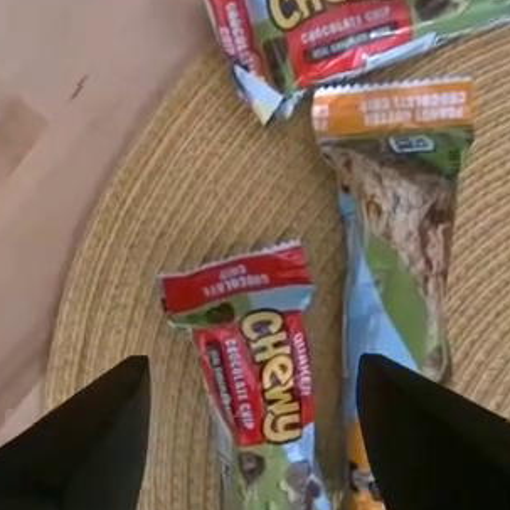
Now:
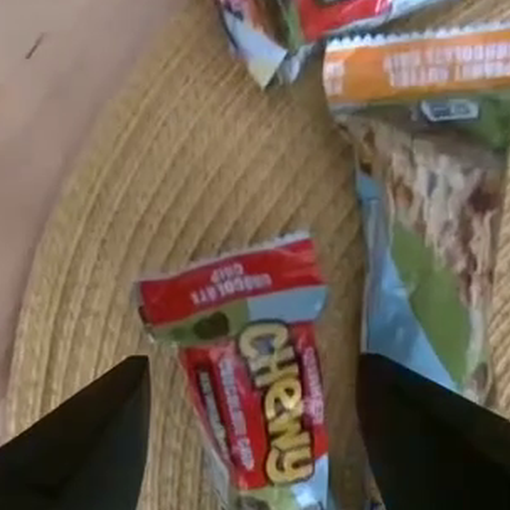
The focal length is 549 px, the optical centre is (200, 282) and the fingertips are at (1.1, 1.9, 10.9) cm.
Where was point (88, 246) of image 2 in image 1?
[118, 251]
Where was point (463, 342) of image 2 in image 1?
[423, 328]
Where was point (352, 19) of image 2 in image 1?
[334, 72]
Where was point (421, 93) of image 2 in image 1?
[389, 130]
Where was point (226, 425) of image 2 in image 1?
[231, 392]
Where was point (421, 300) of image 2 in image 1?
[389, 295]
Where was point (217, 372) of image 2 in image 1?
[225, 350]
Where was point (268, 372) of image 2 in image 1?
[265, 350]
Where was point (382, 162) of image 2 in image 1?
[357, 184]
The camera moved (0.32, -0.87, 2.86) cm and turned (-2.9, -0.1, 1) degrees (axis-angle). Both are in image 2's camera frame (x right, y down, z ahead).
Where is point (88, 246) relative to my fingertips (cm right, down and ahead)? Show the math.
Match in image 1: (118, 251)
Lens distortion: small
With the camera's turn undone = (118, 251) rotated by (2.9, 0.1, -1) degrees = (118, 224)
Parallax in x = 118 - 88 = 30 px
Pixels from centre = 118 - 200 = -82 px
Depth = (focal length * move right - pixels from centre * move ahead) / parallax = (549 * 0.32 - (-82) * 2.86) / 30 = (175.68 - (-234.52)) / 30 = 410.2 / 30 = 13.7 cm
Right of the camera = (x - centre x) * depth / focal length = (88 - 200) * 13.7 / 549 = -2.8 cm
Down from the camera = (y - centre y) * depth / focal length = (246 - 282) * 13.7 / 549 = -0.9 cm
Offset = (right, down, depth) - fingertips = (-2.8, -0.9, 13.7) - (1.1, 1.9, 10.9) = (-3.9, -2.8, 2.8) cm
Between the fingers? no
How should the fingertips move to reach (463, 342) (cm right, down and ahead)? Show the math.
Match in image 1: (423, 328)
Lens distortion: small
With the camera's turn undone = (423, 328) rotated by (2.9, 0.1, -1) degrees = (424, 296)
Parallax in y = 296 - 342 = -46 px
Pixels from centre = 296 - 282 = 14 px
Depth = (focal length * move down - pixels from centre * move ahead) / parallax = (549 * (-0.87) - 14 * 2.86) / (-46) = (-477.63 - 40.04) / (-46) = -517.67 / (-46) = 11.3 cm
Right of the camera = (x - centre x) * depth / focal length = (463 - 200) * 11.3 / 549 = 5.4 cm
Down from the camera = (y - centre y) * depth / focal length = (342 - 282) * 11.3 / 549 = 1.2 cm
Offset = (right, down, depth) - fingertips = (5.4, 1.2, 11.3) - (1.1, 1.9, 10.9) = (4.3, -0.7, 0.4) cm
Between the fingers? maybe
